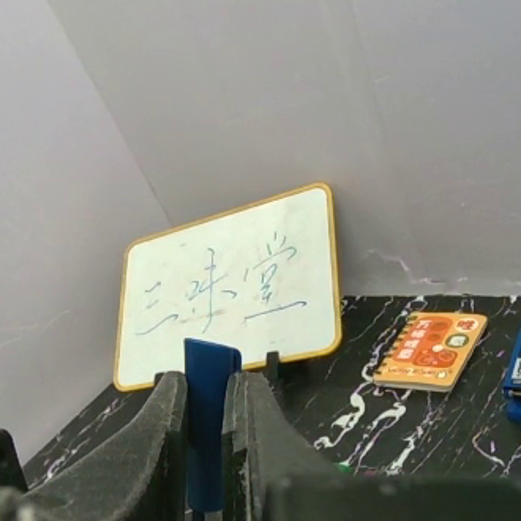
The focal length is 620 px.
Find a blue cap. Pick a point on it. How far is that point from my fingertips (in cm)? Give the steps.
Where the fingertips would meet: at (213, 383), depth ≈ 14.9 cm
Blue cap: at (209, 363), depth ≈ 14.6 cm
Ahead = object depth − fingertip depth = 14.6 − 14.9 = -0.3 cm
Right of the fingertips ≈ -0.1 cm
Down from the fingertips ≈ -0.5 cm
Total distance = √(ahead² + right² + down²) = √((-0.3)² + (-0.1)² + (-0.5)²) = 0.6 cm
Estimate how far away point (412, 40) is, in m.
0.562
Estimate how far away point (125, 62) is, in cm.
79.6
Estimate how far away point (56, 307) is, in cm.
82.8
